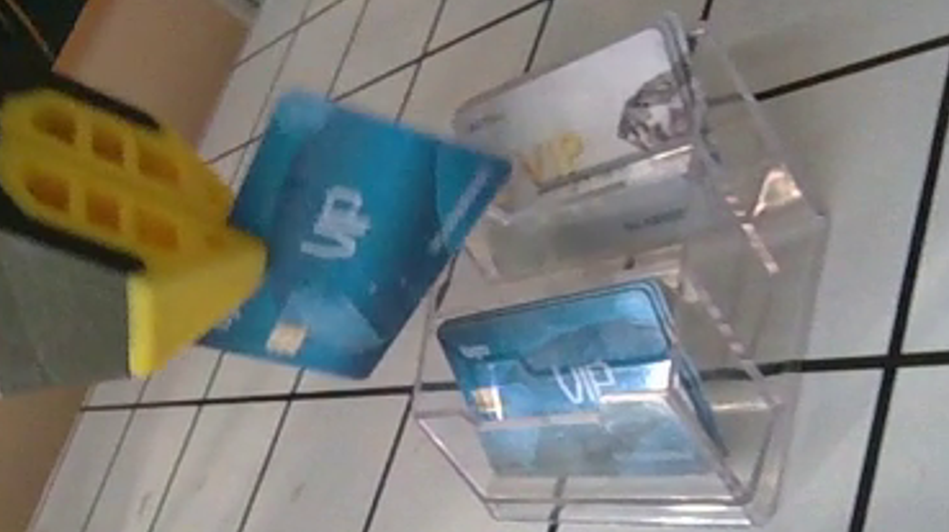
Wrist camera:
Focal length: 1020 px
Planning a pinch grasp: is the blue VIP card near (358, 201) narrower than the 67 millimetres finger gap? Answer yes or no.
Yes.
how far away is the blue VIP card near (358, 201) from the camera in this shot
225 millimetres.
